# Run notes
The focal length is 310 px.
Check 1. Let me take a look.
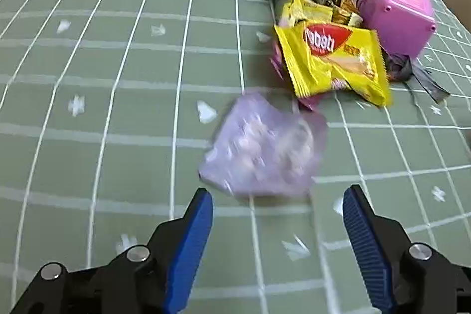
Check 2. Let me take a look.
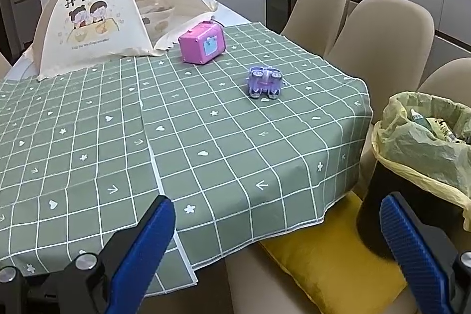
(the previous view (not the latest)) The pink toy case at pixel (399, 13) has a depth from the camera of 28 centimeters.
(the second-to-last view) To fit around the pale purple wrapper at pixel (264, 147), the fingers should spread 8 centimeters.
